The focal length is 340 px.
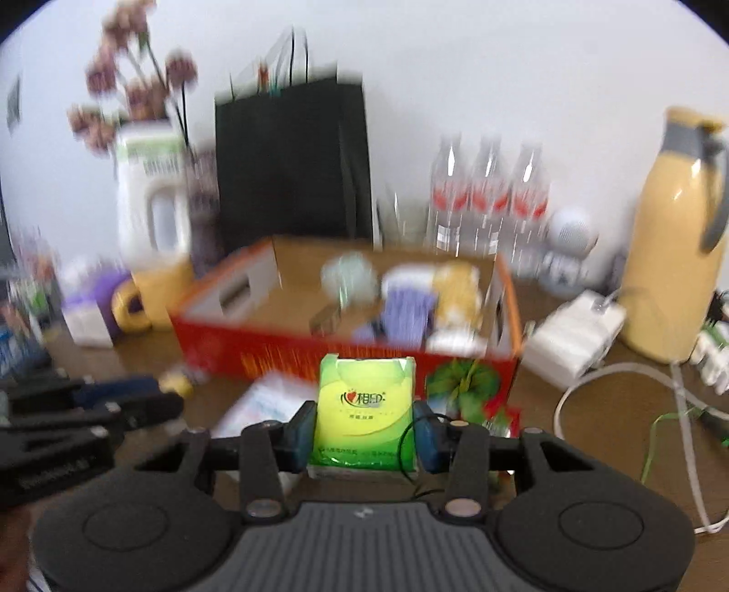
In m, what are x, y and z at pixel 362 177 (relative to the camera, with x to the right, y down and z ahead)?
(-0.005, -0.249, 0.523)

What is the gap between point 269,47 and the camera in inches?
17.77

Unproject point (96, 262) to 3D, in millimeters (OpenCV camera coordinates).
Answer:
(-417, -101, 395)

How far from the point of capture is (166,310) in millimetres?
418

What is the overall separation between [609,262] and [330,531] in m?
0.624

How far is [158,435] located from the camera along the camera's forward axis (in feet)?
0.827

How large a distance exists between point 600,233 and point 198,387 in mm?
627

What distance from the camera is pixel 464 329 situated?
338 millimetres

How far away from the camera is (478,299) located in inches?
13.70

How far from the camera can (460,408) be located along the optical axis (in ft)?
0.732

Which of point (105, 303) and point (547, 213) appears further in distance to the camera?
point (547, 213)

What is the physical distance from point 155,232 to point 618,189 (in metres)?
0.733

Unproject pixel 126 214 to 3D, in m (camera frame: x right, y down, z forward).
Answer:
(-0.315, -0.149, 0.345)

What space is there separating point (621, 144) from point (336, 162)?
0.461m

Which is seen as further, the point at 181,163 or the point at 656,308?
the point at 181,163

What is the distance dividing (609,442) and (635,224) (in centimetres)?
28.6

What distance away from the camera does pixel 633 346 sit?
0.331 metres

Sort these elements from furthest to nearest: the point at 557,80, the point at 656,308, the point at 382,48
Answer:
the point at 382,48 > the point at 557,80 > the point at 656,308

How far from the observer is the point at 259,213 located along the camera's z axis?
53.2cm

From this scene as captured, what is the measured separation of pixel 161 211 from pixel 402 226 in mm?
385

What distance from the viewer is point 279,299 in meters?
0.470

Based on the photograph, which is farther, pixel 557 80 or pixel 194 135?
pixel 194 135

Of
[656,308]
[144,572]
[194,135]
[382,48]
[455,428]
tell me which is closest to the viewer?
[144,572]
